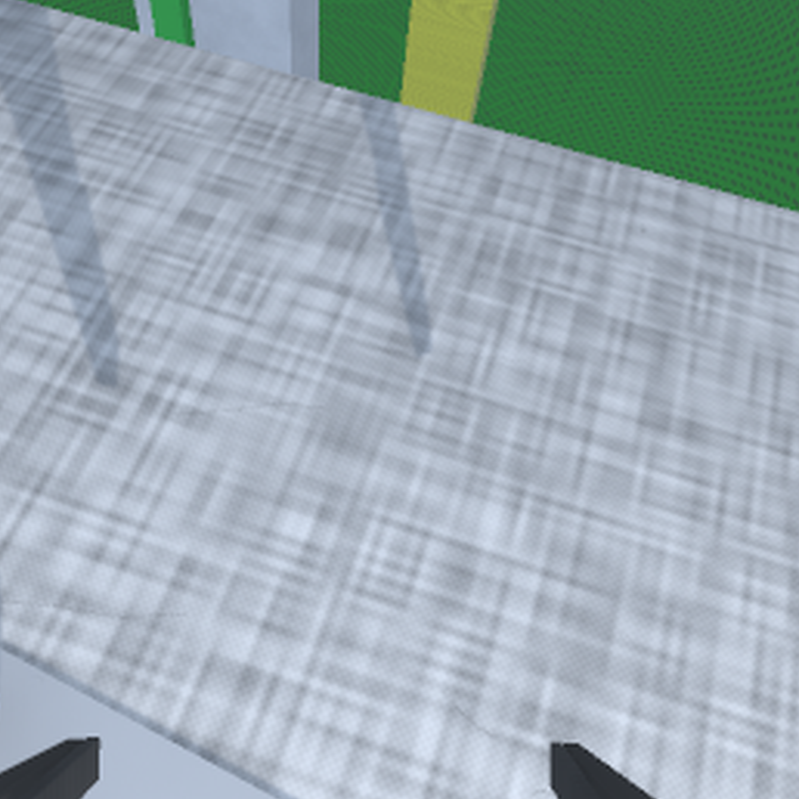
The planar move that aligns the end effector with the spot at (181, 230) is 0.059 meters left and 0.138 meters up.
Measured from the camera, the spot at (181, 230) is 0.282 meters away.
